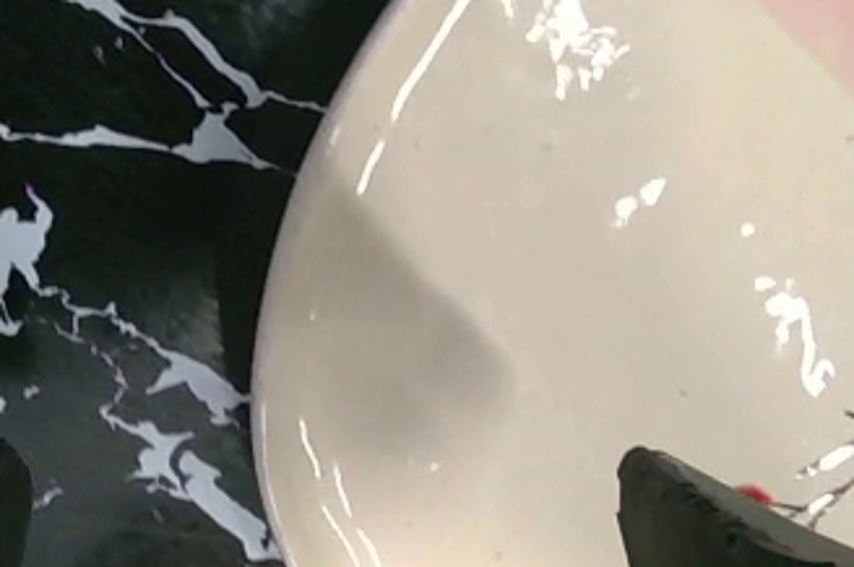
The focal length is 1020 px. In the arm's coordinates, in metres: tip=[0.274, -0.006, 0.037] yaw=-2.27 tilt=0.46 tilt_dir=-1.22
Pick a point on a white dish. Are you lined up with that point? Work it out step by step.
White dish: pixel (751, 110)
Spot straight below the gripper: (301, 404)
Error right in the picture ≈ 0.080 m
Error up in the picture ≈ 0.044 m
Picture right, in the arm's axes = (cos(yaw), sin(yaw)) = (cos(-2.27), sin(-2.27)) = (-0.644, -0.765)
Picture up, in the arm's axes = (-sin(yaw), cos(yaw)) = (0.765, -0.644)
Move = error right × picture right + error up × picture up = 0.080 × (-0.644, -0.765) + 0.044 × (0.765, -0.644) = (-0.018, -0.090) m
New position = tip + move = (0.274, -0.006) + (-0.018, -0.090) = (0.256, -0.096) m
Length of the move = √((-0.018)² + (-0.090)²) = 0.092 m
Lined up (within 0.02 m)? 0.092 ≥ 0.02, so no
